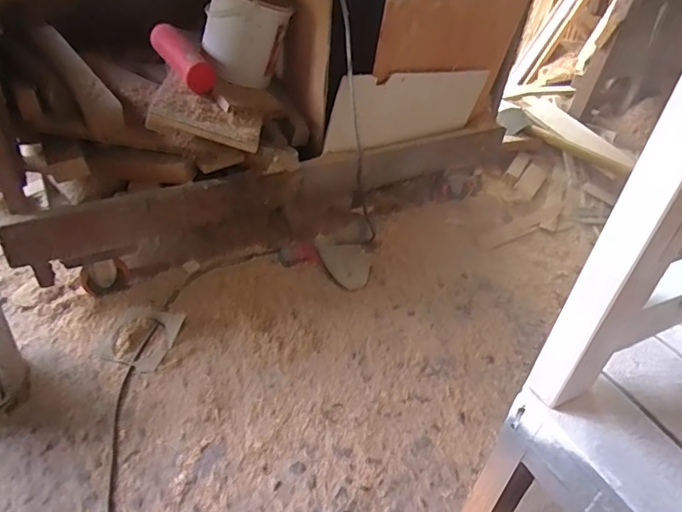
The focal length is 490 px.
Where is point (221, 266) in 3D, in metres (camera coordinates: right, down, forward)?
(-0.290, 0.025, 1.214)

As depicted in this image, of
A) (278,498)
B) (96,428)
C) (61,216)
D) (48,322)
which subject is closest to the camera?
(278,498)

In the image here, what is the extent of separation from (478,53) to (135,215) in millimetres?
908

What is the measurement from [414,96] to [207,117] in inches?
19.81

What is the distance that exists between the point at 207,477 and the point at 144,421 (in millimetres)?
173

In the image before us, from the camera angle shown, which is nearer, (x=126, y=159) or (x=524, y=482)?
(x=524, y=482)

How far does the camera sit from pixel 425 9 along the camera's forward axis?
42.98 inches

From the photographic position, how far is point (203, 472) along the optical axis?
85.4 cm

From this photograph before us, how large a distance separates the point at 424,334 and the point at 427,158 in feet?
1.660

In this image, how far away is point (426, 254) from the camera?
135.3 centimetres

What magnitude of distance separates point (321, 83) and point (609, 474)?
0.969 metres

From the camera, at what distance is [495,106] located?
1.440 m

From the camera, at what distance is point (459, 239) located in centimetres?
143.6

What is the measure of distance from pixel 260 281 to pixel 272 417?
0.359 meters

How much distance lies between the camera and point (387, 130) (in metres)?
1.222

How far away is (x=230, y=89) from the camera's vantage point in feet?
3.717

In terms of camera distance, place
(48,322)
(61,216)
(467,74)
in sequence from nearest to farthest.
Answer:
(61,216)
(48,322)
(467,74)

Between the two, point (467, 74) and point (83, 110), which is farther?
point (467, 74)

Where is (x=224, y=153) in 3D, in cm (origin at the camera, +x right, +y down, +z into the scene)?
(-25.5, -22.5, 109.3)

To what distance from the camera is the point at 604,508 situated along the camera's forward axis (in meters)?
0.421

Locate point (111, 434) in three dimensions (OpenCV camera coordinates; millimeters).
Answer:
(-412, 322, 903)

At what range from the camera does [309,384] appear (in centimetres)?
100.8

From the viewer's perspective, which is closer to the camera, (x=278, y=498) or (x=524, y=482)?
(x=524, y=482)
